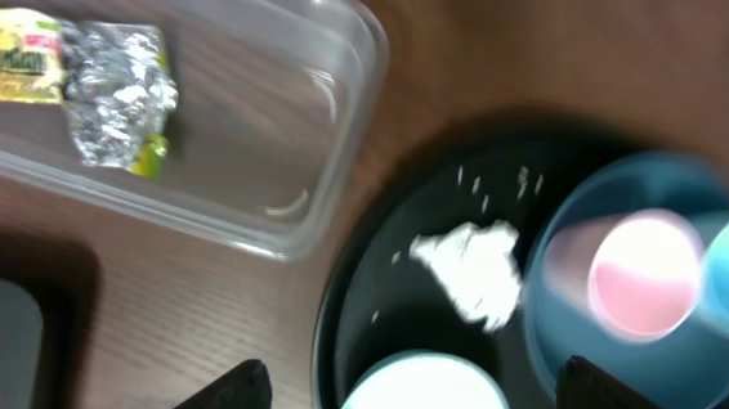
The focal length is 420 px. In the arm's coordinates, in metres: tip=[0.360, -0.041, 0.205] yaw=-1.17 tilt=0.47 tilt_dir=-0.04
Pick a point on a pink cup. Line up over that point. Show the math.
Pink cup: pixel (622, 261)
Going straight down, the gripper lands at: (351, 269)
Error right in the picture ≈ 0.167 m
Error up in the picture ≈ 0.011 m
Picture right, in the arm's axes = (cos(yaw), sin(yaw)) = (cos(-1.17), sin(-1.17)) = (0.390, -0.921)
Picture up, in the arm's axes = (-sin(yaw), cos(yaw)) = (0.921, 0.390)
Move = error right · picture right + error up · picture up = 0.167 · (0.390, -0.921) + 0.011 · (0.921, 0.390) = (0.075, -0.150) m
Goal = tip + move = (0.360, -0.041) + (0.075, -0.150) = (0.435, -0.191) m
Distance to move = √(0.075² + (-0.150)²) = 0.168 m
Already lined up (within 0.02 m)? 0.168 ≥ 0.02, so no
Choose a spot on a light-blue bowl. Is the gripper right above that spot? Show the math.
Light-blue bowl: pixel (685, 368)
Going straight down, the gripper lands at: (351, 269)
Error right in the picture ≈ 0.261 m
Error up in the picture ≈ -0.080 m
Picture right, in the arm's axes = (cos(yaw), sin(yaw)) = (cos(-1.17), sin(-1.17)) = (0.390, -0.921)
Picture up, in the arm's axes = (-sin(yaw), cos(yaw)) = (0.921, 0.390)
Move = error right · picture right + error up · picture up = 0.261 · (0.390, -0.921) + (-0.080) · (0.921, 0.390) = (0.028, -0.272) m
Goal = tip + move = (0.360, -0.041) + (0.028, -0.272) = (0.388, -0.313) m
Distance to move = √(0.028² + (-0.272)²) = 0.273 m
Lined up (within 0.02 m)? 0.273 ≥ 0.02, so no
